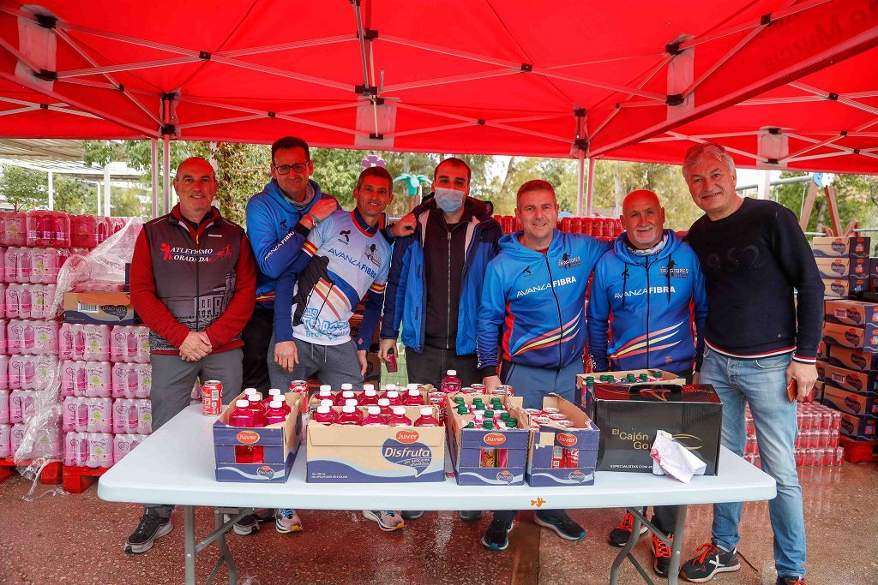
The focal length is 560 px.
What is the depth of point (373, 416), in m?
1.863
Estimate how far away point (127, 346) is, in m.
3.768
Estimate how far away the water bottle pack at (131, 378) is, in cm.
380.9
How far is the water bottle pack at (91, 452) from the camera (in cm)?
378.9
